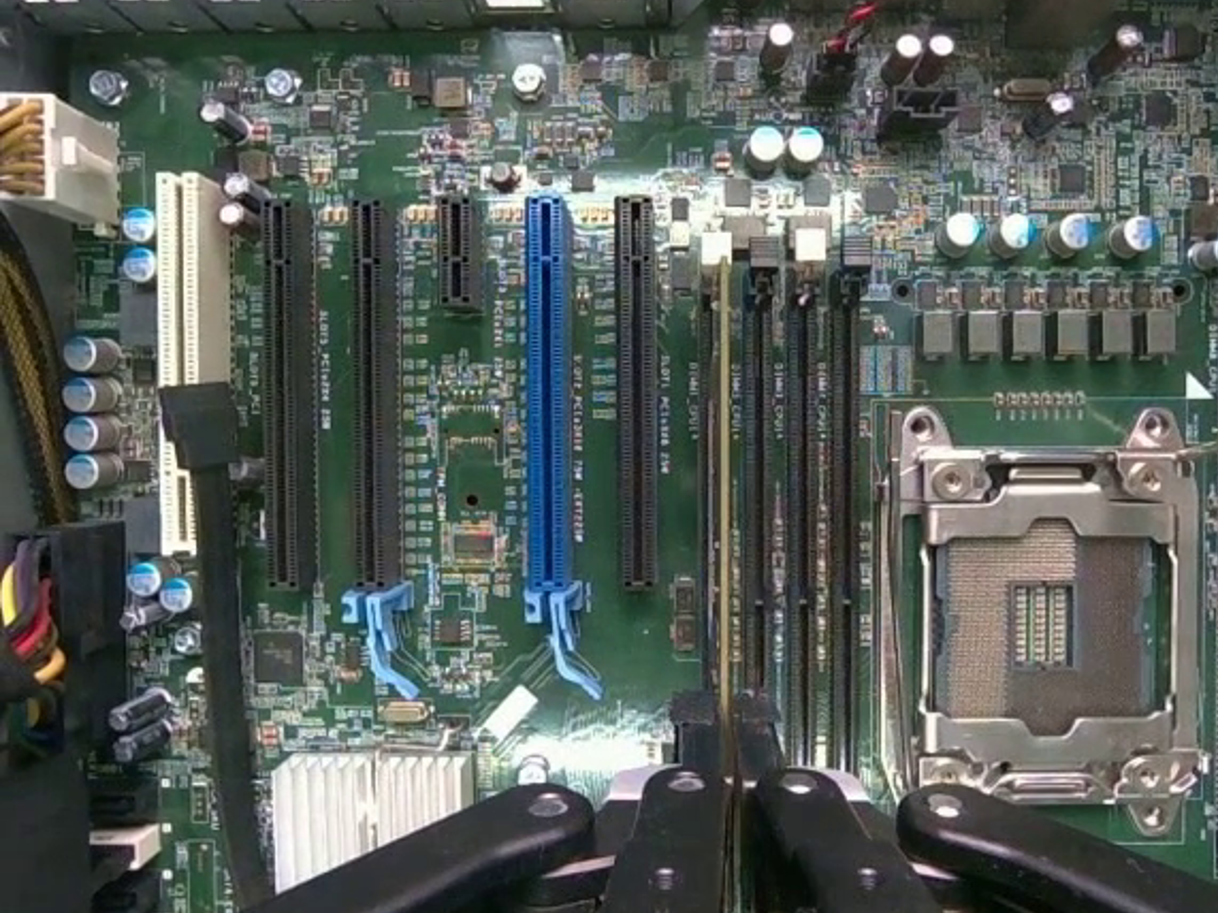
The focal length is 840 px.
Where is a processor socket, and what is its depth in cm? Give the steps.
Position in the image: (1054, 690)
Edges: (1043, 448), (1052, 802)
Apparent size = √((1052 − 1043)² + (802 − 448)²) = 354 px
True size ≈ 8.4 cm
Depth = focal length × true size / apparent size = 840 × 8.4 / 354 = 19.9 cm
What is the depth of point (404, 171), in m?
0.200
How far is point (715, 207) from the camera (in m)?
0.200
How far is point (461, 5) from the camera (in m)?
0.189
